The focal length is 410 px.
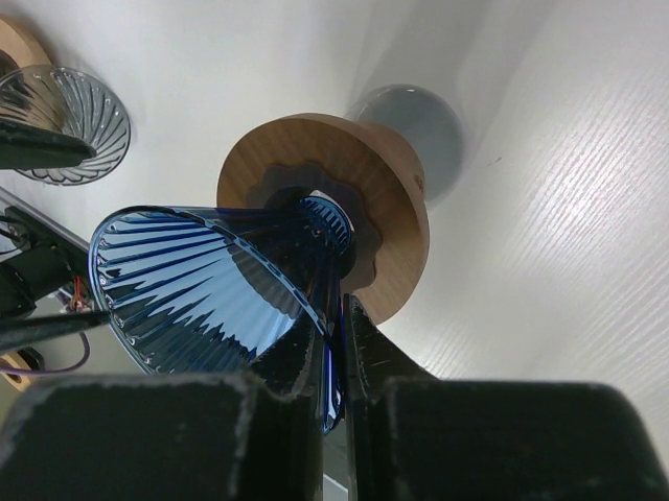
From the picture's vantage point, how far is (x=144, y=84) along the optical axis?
361 mm

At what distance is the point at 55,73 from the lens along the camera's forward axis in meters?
0.370

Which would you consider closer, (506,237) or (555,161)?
(555,161)

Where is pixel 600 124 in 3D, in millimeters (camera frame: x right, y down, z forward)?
(151, -74, 233)

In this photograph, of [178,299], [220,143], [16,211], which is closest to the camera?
[178,299]

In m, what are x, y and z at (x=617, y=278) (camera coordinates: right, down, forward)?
(0.184, 0.017, 0.268)

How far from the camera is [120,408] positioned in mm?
33

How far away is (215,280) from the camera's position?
0.170m

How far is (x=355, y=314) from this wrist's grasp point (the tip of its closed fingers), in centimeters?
3.6

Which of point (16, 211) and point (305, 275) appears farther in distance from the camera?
point (16, 211)

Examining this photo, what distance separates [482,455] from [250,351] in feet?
0.503

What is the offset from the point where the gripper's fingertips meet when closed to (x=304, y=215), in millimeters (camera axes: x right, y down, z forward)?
(-13, -33, 23)

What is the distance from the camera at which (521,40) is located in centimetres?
23.0

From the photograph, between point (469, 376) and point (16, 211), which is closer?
point (469, 376)

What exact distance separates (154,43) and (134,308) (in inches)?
10.98

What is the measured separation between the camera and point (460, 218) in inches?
11.64

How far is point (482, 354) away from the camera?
0.343 m

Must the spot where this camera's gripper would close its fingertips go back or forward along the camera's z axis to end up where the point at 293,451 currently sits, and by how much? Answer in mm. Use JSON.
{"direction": "back", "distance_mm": 99}

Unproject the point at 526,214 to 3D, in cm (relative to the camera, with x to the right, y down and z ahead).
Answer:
(12.6, -2.6, 27.5)

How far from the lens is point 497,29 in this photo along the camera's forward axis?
0.233 m

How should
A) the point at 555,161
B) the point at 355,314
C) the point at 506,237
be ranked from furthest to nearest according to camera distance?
the point at 506,237, the point at 555,161, the point at 355,314

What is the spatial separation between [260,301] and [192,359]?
36 millimetres

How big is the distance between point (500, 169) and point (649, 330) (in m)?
0.151

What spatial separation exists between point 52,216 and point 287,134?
50.9cm

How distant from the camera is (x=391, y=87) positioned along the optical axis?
0.894ft

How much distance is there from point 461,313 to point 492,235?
2.97 inches

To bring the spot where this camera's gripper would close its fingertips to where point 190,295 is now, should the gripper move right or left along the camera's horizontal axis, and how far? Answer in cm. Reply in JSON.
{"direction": "left", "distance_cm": 5.9}
